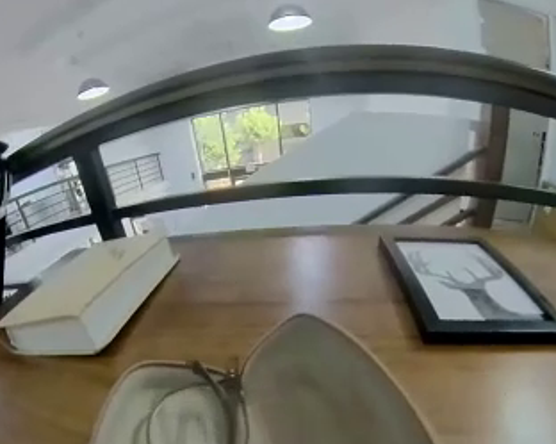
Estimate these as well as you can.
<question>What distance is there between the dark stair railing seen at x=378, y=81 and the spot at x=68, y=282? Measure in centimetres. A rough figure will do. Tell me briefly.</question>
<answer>That's roughly 53 cm.</answer>
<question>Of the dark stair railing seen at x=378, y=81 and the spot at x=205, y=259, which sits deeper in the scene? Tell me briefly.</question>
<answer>Looks like the dark stair railing seen at x=378, y=81.</answer>
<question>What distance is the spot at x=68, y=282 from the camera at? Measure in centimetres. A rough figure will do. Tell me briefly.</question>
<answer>26 cm, roughly.</answer>
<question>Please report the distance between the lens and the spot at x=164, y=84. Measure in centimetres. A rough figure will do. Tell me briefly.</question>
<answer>About 49 cm.</answer>
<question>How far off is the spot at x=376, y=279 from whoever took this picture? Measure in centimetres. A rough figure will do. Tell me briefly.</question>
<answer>Looks like 29 cm.</answer>
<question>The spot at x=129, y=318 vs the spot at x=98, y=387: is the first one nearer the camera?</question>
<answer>Nope</answer>
